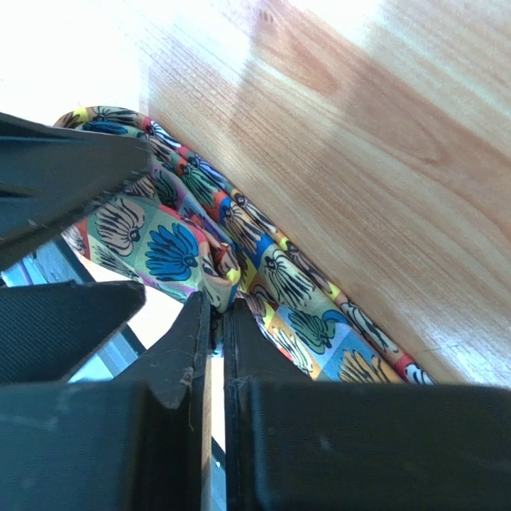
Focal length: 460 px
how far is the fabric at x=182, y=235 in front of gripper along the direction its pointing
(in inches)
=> 0.6 in
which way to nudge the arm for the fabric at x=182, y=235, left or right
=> left
